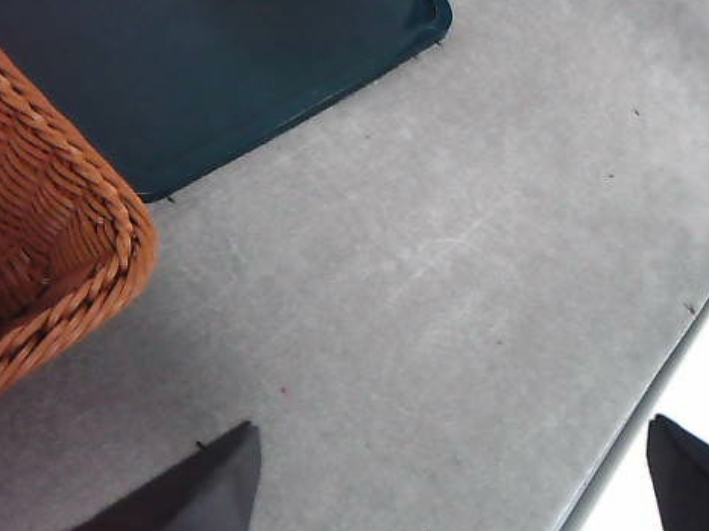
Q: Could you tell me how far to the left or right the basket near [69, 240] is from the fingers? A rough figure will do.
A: left by 6 inches
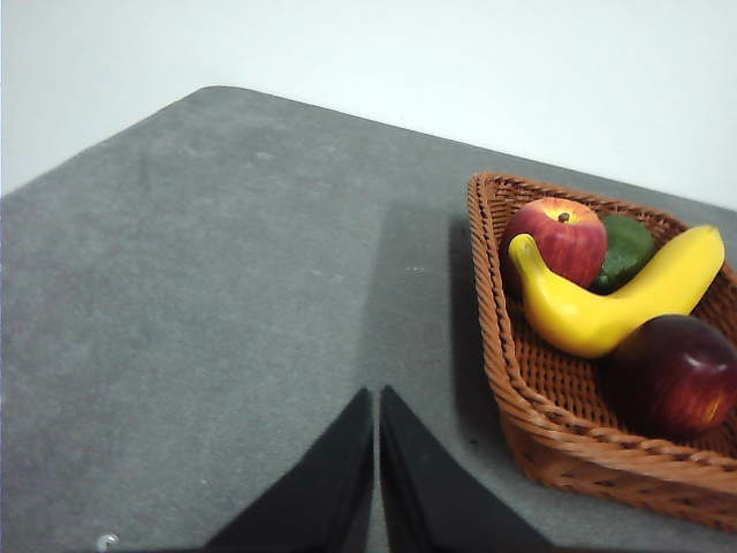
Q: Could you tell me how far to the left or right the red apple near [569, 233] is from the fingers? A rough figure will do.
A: right by 5 inches
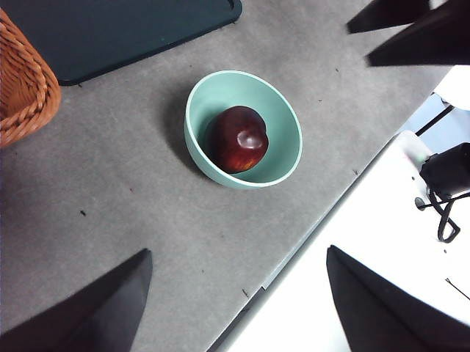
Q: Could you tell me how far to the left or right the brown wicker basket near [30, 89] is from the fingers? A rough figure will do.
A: left by 6 inches
